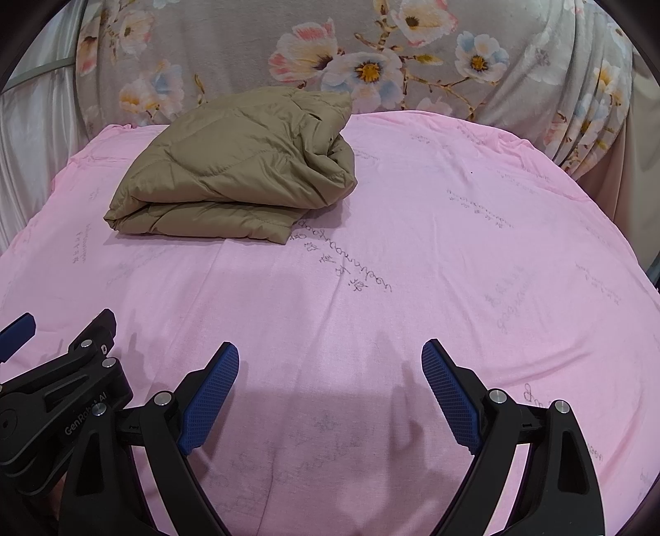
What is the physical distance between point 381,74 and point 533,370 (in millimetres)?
701

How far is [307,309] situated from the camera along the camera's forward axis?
0.165 metres

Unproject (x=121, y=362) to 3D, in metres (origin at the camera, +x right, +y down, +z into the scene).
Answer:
(-0.143, 0.059, 0.122)

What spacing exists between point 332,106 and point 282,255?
0.194 metres

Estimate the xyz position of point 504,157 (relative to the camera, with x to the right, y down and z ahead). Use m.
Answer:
(0.463, -0.315, 0.513)

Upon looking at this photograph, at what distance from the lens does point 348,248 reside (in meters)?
0.213

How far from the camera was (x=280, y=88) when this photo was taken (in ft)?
0.946

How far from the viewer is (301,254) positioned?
0.205m

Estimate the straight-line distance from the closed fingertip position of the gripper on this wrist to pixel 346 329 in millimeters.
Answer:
27

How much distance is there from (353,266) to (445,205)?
0.165 meters

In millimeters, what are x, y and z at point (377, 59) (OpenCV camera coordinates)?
(117, -547, 468)

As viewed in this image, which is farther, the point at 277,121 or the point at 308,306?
the point at 277,121

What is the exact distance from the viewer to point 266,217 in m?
0.210

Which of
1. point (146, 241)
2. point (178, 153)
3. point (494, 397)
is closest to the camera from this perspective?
point (494, 397)

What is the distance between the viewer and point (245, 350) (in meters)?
0.141

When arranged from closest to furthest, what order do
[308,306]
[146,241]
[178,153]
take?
1. [308,306]
2. [178,153]
3. [146,241]

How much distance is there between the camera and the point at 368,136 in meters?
0.471

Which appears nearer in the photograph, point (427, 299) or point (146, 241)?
point (427, 299)

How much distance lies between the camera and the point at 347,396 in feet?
0.406

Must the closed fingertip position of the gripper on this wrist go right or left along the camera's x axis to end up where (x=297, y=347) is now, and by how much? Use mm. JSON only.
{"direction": "left", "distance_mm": 21}

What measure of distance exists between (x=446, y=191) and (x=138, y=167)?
1.232 ft

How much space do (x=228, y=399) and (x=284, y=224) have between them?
14.7 cm

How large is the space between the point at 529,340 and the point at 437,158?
0.382 metres

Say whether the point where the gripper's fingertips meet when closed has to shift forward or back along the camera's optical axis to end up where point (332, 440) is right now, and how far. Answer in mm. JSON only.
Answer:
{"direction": "back", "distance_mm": 23}

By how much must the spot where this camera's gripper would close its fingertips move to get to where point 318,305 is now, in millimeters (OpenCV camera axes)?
(-10, -16, 39)

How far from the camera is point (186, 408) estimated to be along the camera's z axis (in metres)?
0.065

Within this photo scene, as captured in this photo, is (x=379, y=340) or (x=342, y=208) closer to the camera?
(x=379, y=340)
